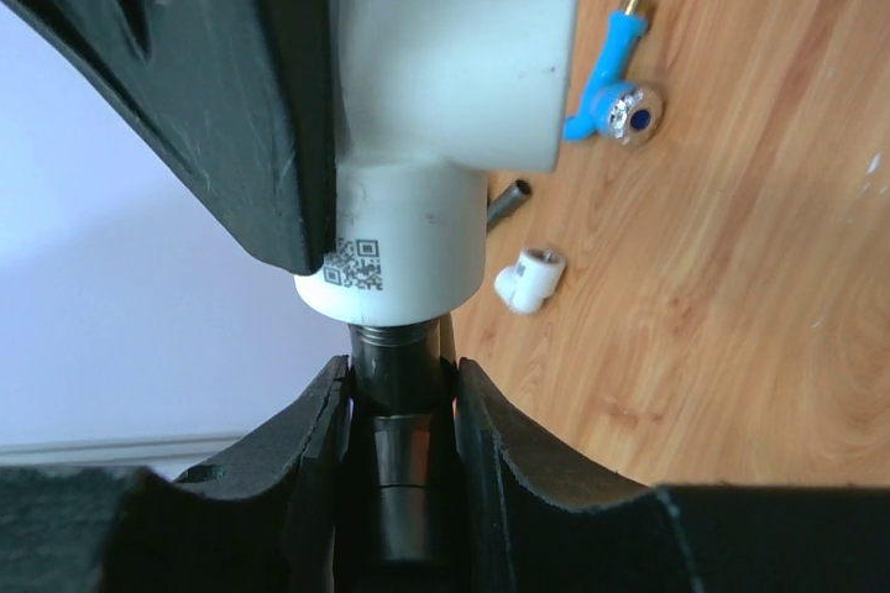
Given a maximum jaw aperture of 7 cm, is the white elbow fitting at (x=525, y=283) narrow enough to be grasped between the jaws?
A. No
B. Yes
B
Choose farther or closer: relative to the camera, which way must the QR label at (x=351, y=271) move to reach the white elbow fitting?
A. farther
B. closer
A
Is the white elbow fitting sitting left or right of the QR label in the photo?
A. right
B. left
A
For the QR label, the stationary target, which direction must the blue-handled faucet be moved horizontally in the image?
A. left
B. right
A
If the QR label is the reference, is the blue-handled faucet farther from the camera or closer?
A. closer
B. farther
B
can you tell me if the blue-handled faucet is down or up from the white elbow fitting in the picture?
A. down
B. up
B
